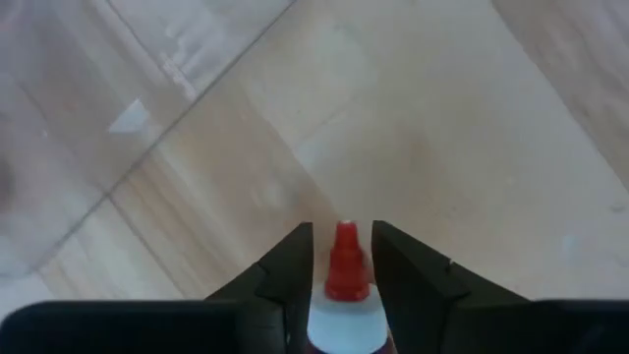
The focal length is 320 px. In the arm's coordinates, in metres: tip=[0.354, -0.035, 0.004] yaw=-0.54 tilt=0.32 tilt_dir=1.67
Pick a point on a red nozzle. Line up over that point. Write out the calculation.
Red nozzle: at (346, 261)
Where the gripper would land: (349, 227)
Error right in the image ≈ -0.001 m
Error up in the image ≈ -0.011 m
Image right, in the arm's axes = (cos(yaw), sin(yaw)) = (cos(-0.54), sin(-0.54)) = (0.858, -0.514)
Image up, in the arm's axes = (-sin(yaw), cos(yaw)) = (0.514, 0.858)
Move = error right * image right + error up * image up = -0.001 * (0.858, -0.514) + (-0.011) * (0.514, 0.858) = (-0.007, -0.009) m
Target = tip + move = (0.354, -0.035) + (-0.007, -0.009) = (0.347, -0.044) m
Length of the move = sqrt((-0.007)^2 + (-0.009)^2) = 0.011 m
Already lined up (within 0.02 m)? 0.011 < 0.02, so yes
